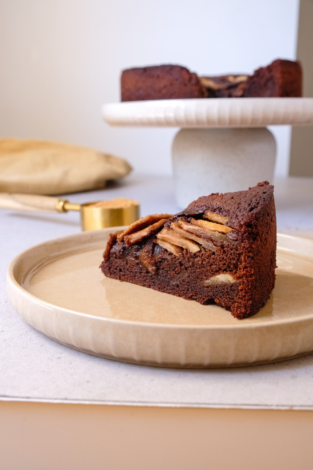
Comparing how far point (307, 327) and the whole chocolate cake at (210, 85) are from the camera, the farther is the whole chocolate cake at (210, 85).
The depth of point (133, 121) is 65.7 cm.
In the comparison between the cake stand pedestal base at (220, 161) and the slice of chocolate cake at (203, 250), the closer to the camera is the slice of chocolate cake.
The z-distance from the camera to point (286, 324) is 40.6 cm.
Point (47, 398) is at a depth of 39.9 cm.
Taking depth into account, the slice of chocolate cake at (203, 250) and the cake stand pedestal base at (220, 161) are 25.5 cm apart.
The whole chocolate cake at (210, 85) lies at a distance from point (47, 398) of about 44.9 cm.
